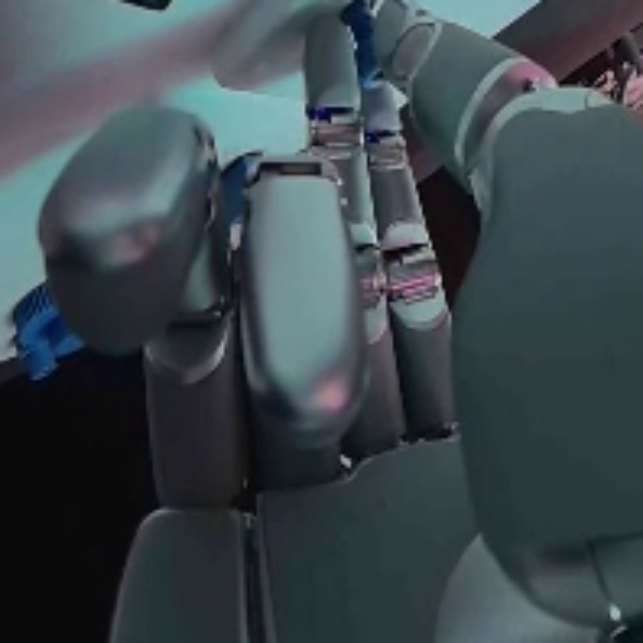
[request] Out of the spot at (245, 108) and the spot at (287, 47), which is closer in?
[reply] The spot at (287, 47).
[request] Tell me which of the spot at (251, 40) and the spot at (284, 102) sits nearer to the lens.
[reply] The spot at (251, 40).
[request] The spot at (443, 1) is how far from the camera?
[reply] Around 139 mm.
